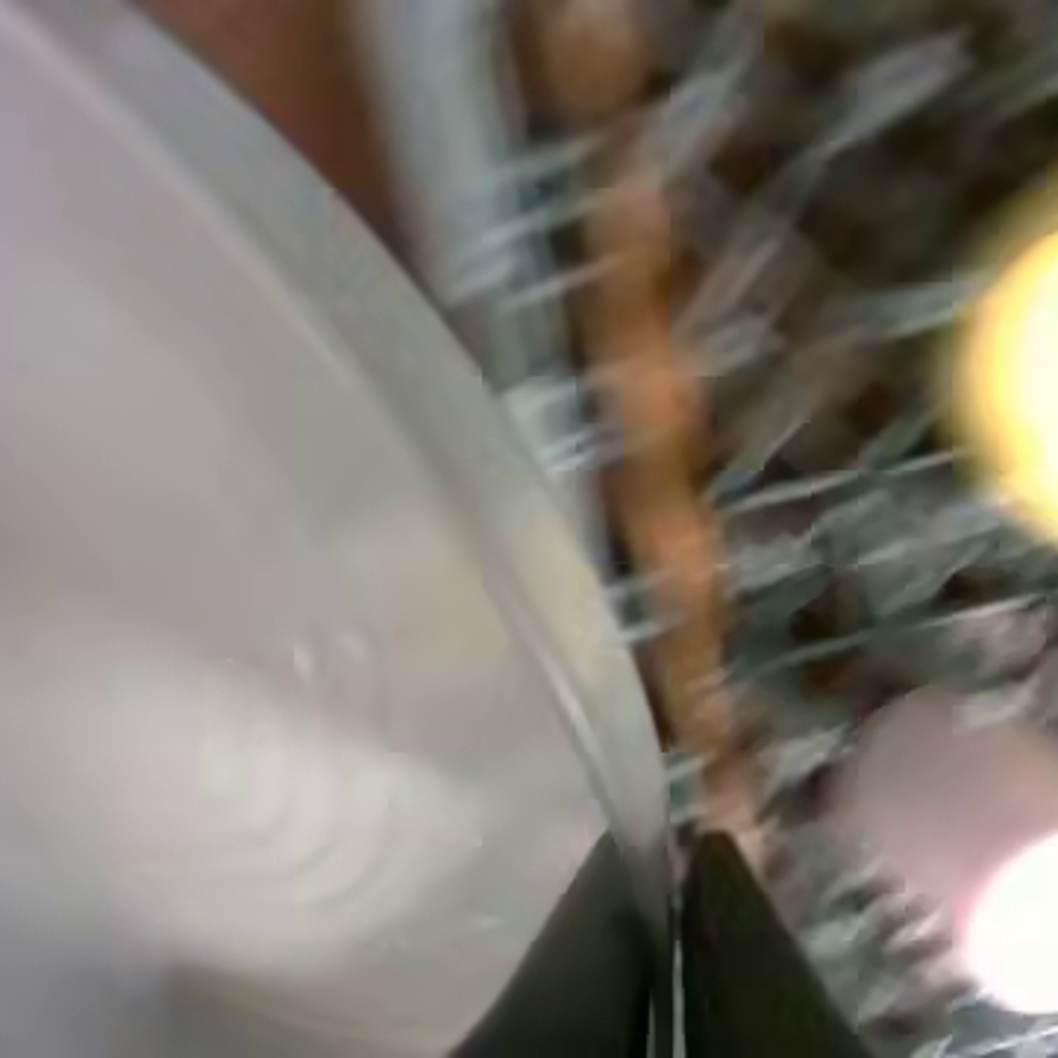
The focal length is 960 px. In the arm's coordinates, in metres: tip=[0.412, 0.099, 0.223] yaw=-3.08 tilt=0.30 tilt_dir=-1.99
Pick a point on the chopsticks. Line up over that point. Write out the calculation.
Chopsticks: pixel (645, 504)
Going straight down, the gripper lands at: (568, 525)
Error right in the image ≈ 0.025 m
Error up in the image ≈ 0.008 m
Image right, in the arm's axes = (cos(yaw), sin(yaw)) = (cos(-3.08), sin(-3.08)) = (-0.998, -0.062)
Image up, in the arm's axes = (-sin(yaw), cos(yaw)) = (0.062, -0.998)
Move = error right × image right + error up × image up = 0.025 × (-0.998, -0.062) + 0.008 × (0.062, -0.998) = (-0.024, -0.010) m
Target = tip + move = (0.412, 0.099) + (-0.024, -0.010) = (0.388, 0.089) m
Length of the move = √((-0.024)² + (-0.010)²) = 0.026 m
Lined up before the move (within 0.02 m)? 0.026 ≥ 0.02, so no
